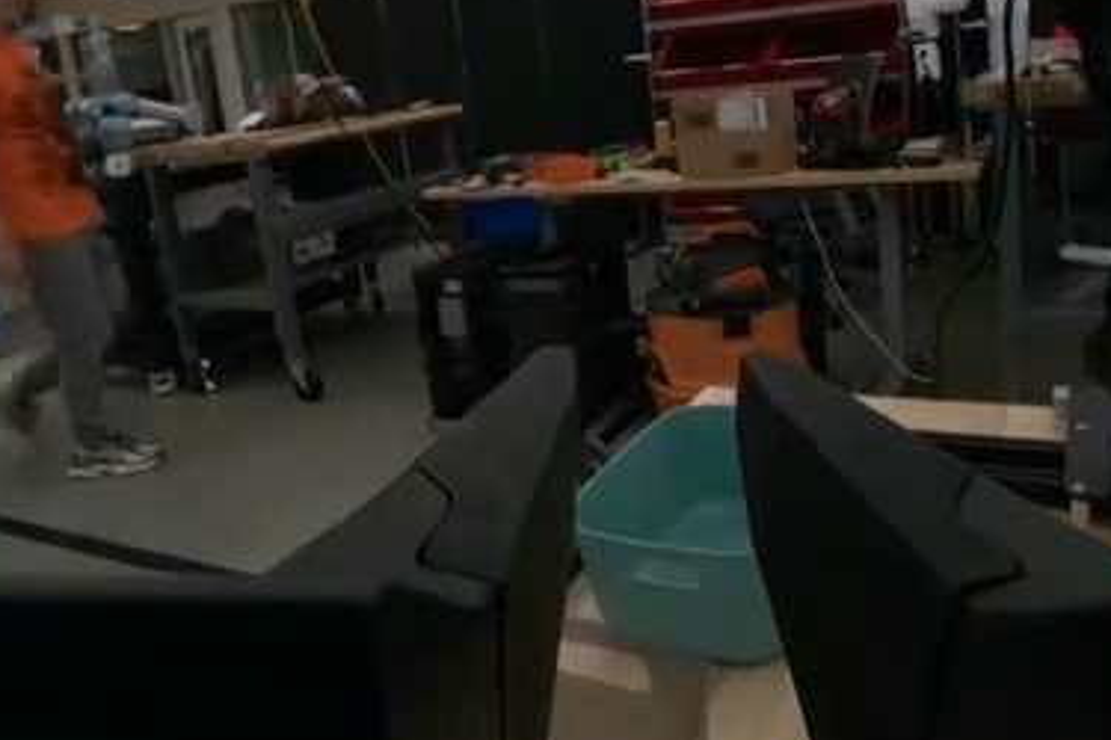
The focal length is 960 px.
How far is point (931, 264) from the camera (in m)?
3.607
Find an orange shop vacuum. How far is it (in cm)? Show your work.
Pixel: (721, 303)
Opposite edges: (648, 336), (795, 289)
Size in pixels = √((795 - 648)² + (336 - 289)²) = 154 px
Actual size ≈ 45.2 cm
Depth = focal length · actual size / size in pixels = 960 · 45.2 / 154 = 281.8 cm
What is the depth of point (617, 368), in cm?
313.6
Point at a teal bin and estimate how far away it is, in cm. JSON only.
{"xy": [688, 572], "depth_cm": 53.1}
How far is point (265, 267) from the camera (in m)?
3.750
